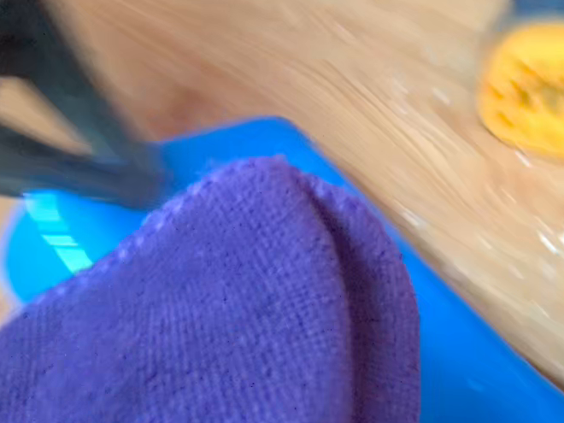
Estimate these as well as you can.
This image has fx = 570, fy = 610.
**Does the spot at column 332, row 103 or the spot at column 337, row 303 sit farther from the camera? Reply in plain English.**
The spot at column 332, row 103, it's more distant.

**How much distance separates the camera from the spot at column 284, row 409? Reply in plain English.**
Depth: 7.3 cm.

**Going by depth from the camera, is the spot at column 198, row 196 the nearer one relative to the spot at column 466, row 92?**
Yep

**Assess if the spot at column 325, row 108 is at a larger distance from the camera than the spot at column 509, row 392.**
Yep

**Using depth, how far is the spot at column 284, row 409 from the spot at column 337, row 303? Reply in plain English.**
The distance is about 1.8 cm.

**How far is the spot at column 509, row 392 from the spot at column 325, row 108? Reply in plain English.**
It's about 20.8 cm.

